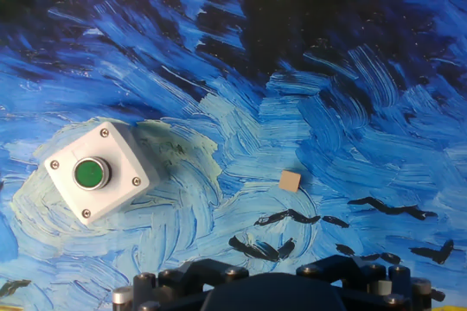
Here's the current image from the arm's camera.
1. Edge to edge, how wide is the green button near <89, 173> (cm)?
2.2
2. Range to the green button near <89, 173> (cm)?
32.6
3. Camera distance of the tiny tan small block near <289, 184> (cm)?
39.5
